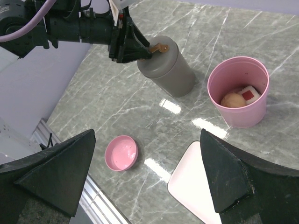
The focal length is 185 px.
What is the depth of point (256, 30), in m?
0.50
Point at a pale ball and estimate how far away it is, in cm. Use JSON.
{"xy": [230, 100], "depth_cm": 43.0}
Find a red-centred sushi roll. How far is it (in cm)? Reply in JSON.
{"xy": [250, 95], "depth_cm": 43.4}
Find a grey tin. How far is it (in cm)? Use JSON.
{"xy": [172, 70], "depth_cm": 42.9}
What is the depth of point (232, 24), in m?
0.54
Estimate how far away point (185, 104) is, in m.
0.54
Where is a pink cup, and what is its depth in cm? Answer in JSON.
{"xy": [238, 112], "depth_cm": 33.5}
